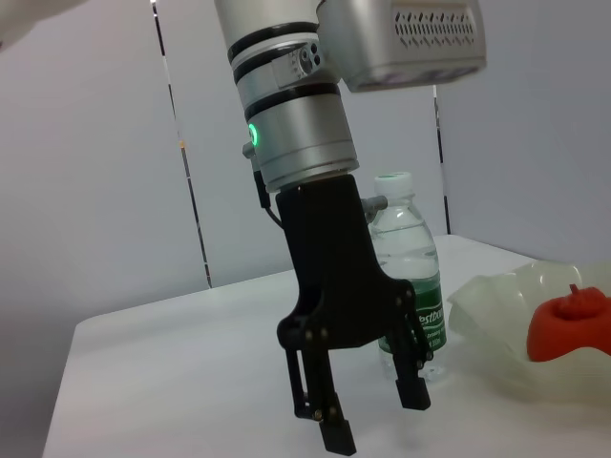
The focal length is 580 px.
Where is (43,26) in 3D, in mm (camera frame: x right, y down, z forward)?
(-363, -276, 788)

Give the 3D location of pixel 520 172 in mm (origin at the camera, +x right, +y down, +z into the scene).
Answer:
(281, -78, 783)

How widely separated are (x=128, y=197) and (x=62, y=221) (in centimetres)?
9.7

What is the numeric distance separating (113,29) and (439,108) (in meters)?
0.508

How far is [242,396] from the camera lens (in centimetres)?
53.4

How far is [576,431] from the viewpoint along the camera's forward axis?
16.06 inches

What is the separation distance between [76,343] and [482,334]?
1.696ft

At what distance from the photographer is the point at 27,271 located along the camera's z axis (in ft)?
2.753

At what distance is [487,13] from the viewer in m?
0.786

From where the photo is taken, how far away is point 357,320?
1.057 feet

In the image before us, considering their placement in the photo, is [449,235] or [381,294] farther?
[449,235]

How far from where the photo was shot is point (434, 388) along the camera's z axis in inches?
19.45

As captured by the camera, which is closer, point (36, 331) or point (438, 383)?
point (438, 383)

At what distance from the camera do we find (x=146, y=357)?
0.662m

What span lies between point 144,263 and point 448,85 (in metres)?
0.543

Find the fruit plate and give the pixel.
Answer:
(496, 325)

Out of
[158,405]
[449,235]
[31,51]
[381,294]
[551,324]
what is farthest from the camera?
[449,235]

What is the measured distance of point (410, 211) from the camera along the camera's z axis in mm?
490
